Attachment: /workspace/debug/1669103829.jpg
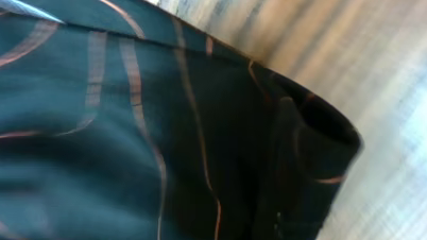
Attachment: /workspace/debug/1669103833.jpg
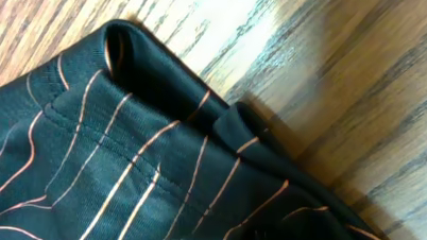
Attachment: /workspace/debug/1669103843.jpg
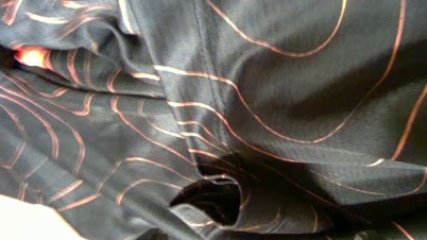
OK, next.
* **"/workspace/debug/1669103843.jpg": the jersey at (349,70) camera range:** 4 inches.
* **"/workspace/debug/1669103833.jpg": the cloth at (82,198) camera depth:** 4 inches.
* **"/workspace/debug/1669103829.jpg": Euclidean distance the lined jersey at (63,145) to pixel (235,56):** 3 inches.
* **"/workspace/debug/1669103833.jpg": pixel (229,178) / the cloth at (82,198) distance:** 2 inches.
